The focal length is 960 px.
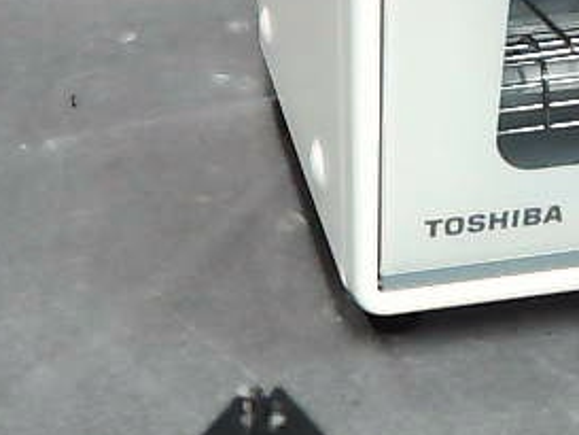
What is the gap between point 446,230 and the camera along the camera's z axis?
264 millimetres

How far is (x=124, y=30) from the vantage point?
20.91 inches

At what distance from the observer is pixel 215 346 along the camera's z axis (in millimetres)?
298

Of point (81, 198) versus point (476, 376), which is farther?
point (81, 198)

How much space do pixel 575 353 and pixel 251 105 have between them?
0.206 metres

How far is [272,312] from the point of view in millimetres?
312

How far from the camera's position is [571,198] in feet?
0.866

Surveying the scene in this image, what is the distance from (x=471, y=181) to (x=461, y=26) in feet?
0.144

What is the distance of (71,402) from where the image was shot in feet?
0.916

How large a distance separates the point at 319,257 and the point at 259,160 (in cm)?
7.5

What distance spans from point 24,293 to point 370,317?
0.117 metres

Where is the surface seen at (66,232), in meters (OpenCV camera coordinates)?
(-0.083, 0.006, 0.357)

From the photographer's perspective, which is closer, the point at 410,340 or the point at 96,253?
the point at 410,340

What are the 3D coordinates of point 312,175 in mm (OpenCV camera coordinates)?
(8, -14, 319)

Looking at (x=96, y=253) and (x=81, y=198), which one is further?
(x=81, y=198)

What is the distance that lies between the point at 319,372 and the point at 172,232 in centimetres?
9.4

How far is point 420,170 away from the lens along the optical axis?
9.96 inches

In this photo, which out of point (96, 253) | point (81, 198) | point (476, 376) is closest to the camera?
point (476, 376)

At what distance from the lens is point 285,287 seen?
32.4 centimetres

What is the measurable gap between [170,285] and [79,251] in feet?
0.137

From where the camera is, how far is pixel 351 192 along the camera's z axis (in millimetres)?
258

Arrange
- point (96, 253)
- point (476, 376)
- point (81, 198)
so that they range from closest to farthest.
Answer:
point (476, 376) < point (96, 253) < point (81, 198)

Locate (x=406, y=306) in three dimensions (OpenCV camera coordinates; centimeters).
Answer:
(3.3, 2.5, 27.5)
